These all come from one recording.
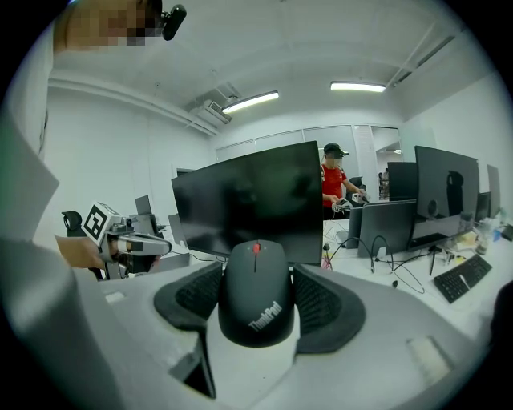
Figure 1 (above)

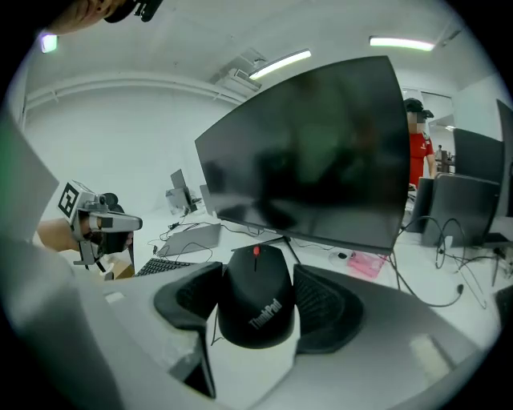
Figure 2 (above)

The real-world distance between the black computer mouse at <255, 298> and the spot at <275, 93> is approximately 314mm.
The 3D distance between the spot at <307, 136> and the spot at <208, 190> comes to 738mm.
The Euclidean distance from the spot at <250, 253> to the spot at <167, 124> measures 2675mm.
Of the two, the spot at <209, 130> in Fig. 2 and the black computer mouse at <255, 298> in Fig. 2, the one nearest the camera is the black computer mouse at <255, 298> in Fig. 2.
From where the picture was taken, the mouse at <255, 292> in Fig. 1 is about 72mm away.
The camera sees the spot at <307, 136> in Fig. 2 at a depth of 196mm.
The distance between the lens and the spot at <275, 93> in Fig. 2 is 193mm.
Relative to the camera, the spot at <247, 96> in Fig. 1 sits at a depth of 2564mm.
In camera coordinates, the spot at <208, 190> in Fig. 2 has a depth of 794mm.
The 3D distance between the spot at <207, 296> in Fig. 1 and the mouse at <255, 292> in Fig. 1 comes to 34mm.
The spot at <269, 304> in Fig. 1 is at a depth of 67mm.
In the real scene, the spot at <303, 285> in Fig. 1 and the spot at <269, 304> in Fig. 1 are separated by 27mm, point to point.
